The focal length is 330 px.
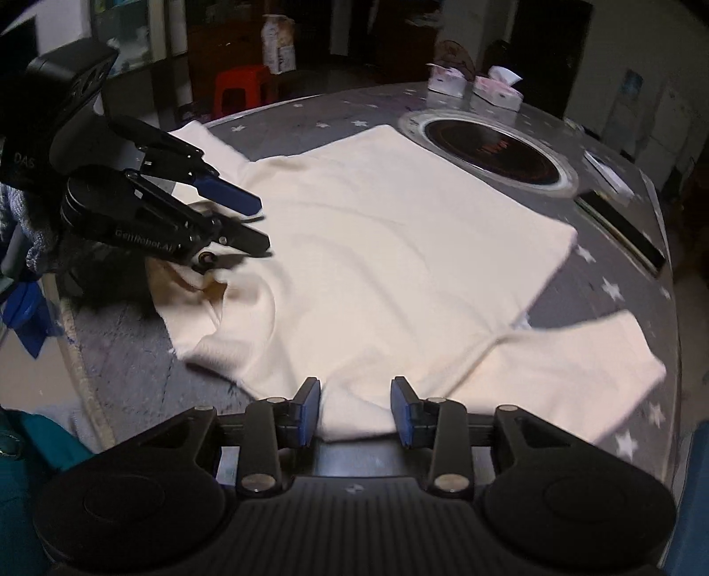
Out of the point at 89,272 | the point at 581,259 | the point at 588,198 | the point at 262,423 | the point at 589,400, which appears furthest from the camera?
the point at 588,198

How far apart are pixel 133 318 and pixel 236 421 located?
0.163 meters

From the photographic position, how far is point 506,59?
10.076ft

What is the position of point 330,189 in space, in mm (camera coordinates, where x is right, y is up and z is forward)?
(-22, 108, 294)

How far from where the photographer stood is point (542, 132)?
1.927 ft

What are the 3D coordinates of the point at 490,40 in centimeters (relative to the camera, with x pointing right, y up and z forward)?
(172.1, 336.0, 286.7)

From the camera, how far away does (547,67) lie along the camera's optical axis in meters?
2.932

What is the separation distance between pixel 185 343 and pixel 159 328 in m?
0.031

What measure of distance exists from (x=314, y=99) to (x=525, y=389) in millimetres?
590

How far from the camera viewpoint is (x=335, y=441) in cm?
15.7

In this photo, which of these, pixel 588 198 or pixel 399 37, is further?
pixel 399 37

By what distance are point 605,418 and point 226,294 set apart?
0.860 ft

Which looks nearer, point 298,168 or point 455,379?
point 455,379

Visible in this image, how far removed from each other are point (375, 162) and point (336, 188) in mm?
73

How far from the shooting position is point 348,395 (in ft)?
0.508

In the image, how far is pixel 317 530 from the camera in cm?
4.4

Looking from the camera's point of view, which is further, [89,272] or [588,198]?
[588,198]

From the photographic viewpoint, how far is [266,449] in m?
0.066

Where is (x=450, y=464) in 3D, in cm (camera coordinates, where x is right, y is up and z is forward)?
(2.0, -3.3, 6.2)

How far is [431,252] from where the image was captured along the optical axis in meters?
0.249

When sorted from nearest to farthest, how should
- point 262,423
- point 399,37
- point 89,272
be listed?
point 262,423
point 89,272
point 399,37

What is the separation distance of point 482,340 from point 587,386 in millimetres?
86

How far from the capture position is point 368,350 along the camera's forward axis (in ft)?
0.608
